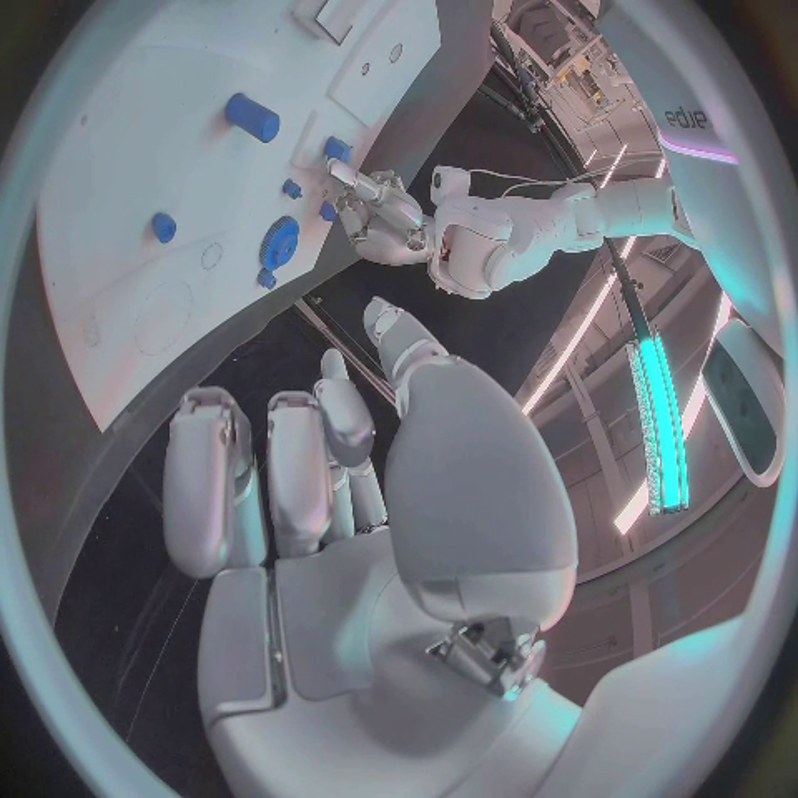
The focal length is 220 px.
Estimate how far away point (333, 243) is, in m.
0.423
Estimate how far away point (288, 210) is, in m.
0.219
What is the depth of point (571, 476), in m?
2.091
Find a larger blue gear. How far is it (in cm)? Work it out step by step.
Pixel: (278, 248)
Endpoints: (268, 268), (292, 219)
Span in pixels = √((292 - 268)² + (268 - 219)²) = 55 px
Real span ≈ 5.7 cm
Distance = focal length · real span / span in pixels = 220 · 5.7 / 55 = 22.8 cm
